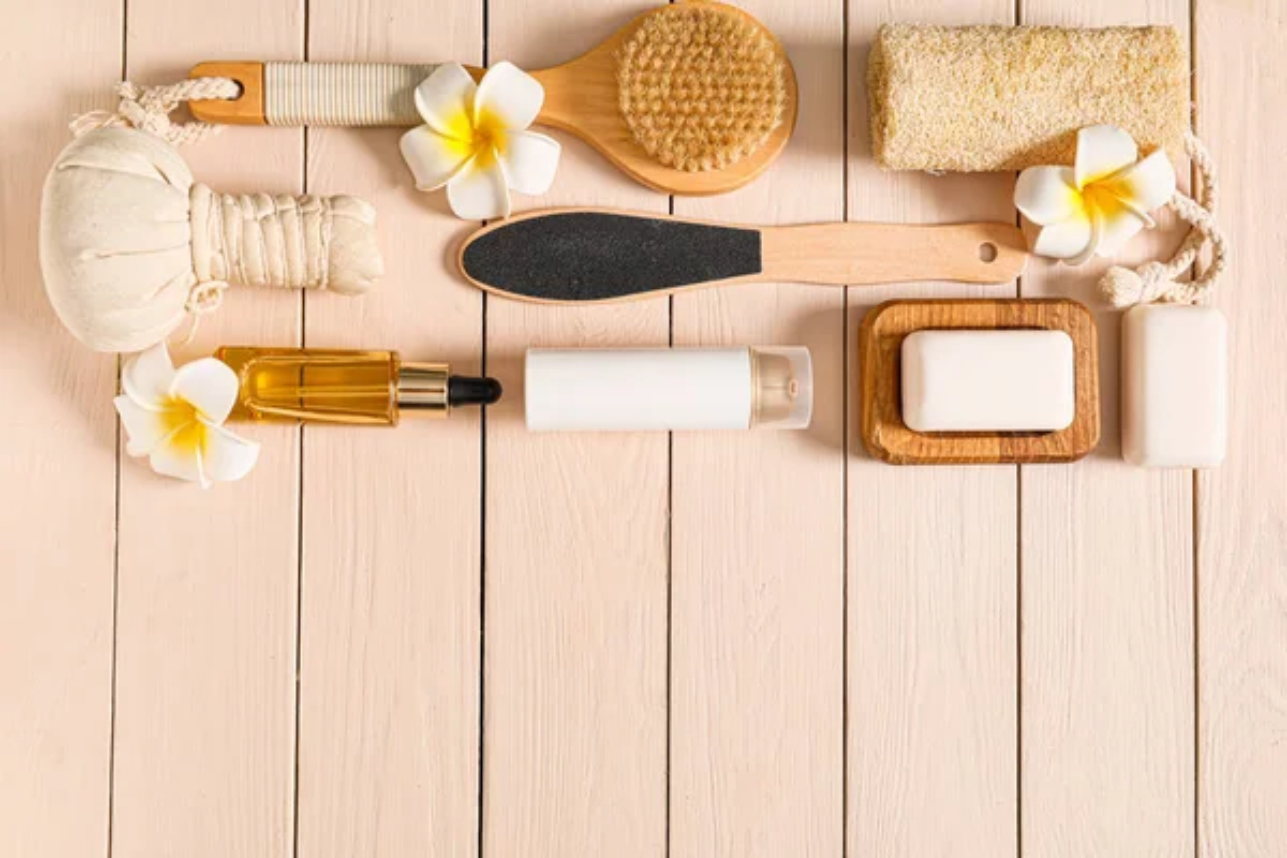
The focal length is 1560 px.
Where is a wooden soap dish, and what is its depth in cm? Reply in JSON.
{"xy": [972, 442], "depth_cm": 72.0}
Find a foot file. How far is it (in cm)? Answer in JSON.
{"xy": [721, 256], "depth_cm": 72.6}
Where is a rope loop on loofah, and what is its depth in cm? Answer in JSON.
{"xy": [1187, 252], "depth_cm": 73.3}
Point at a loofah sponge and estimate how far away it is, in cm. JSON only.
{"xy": [1017, 93], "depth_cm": 69.9}
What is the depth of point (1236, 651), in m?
0.75
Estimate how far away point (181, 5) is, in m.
0.73
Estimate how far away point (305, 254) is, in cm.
69.9
